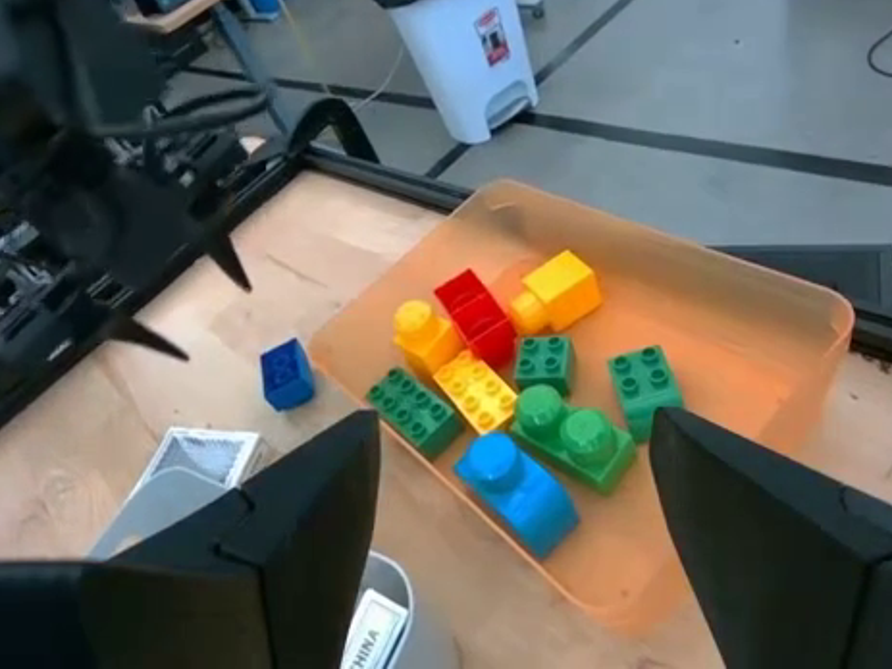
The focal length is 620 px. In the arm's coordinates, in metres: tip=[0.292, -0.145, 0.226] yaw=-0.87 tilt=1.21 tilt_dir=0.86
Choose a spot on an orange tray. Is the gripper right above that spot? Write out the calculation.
Orange tray: pixel (740, 390)
Going straight down, the gripper lands: below the picture
Gap right in the picture: about 0.070 m
Gap up in the picture: about 0.158 m
Picture right, in the arm's axes = (cos(yaw), sin(yaw)) = (cos(-0.87), sin(-0.87)) = (0.645, -0.764)
Picture up, in the arm's axes = (-sin(yaw), cos(yaw)) = (0.764, 0.645)
Move = gap right * picture right + gap up * picture up = 0.070 * (0.645, -0.764) + 0.158 * (0.764, 0.645) = (0.166, 0.048) m
Goal = tip + move = (0.292, -0.145) + (0.166, 0.048) = (0.458, -0.097) m
Length of the move = sqrt(0.166^2 + 0.048^2) = 0.173 m
Lined up (within 0.02 m)? 0.173 >= 0.02, so no
